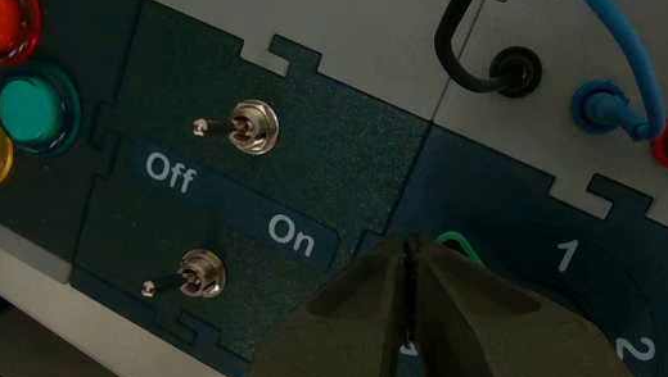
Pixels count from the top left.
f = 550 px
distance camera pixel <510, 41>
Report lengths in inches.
Depth: 5.4 inches.
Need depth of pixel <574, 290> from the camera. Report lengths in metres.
Roughly 0.145 metres from the viewpoint.
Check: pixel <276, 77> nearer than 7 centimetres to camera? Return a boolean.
False
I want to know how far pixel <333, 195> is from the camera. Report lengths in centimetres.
I'd estimate 16.3 centimetres.
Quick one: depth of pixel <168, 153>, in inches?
Its depth is about 7.0 inches.
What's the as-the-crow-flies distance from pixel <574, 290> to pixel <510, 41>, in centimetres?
Close to 6.9 centimetres.
